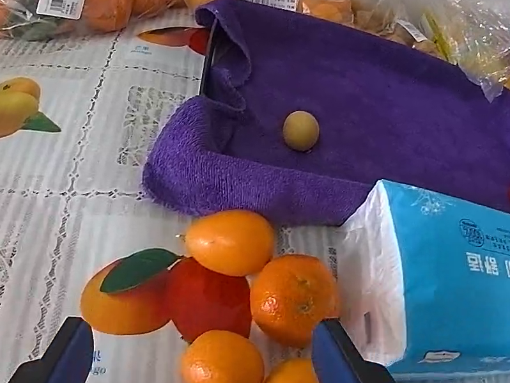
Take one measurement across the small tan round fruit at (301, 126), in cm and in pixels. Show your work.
Physical size ≈ 2.6 cm
Edges: (301, 110), (301, 151)
Size in pixels = 151 - 110 = 41 px
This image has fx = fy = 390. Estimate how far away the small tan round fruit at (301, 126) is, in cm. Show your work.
Distance from the camera = focal length · physical size / size in pixels = 390 · 2.6 / 41 = 24.7 cm
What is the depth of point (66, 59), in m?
0.282
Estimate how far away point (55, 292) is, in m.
0.179
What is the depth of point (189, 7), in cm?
33.8
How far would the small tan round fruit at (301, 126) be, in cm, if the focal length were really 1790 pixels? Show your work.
Distance from the camera = focal length · physical size / size in pixels = 1790 · 2.6 / 41 = 113.5 cm
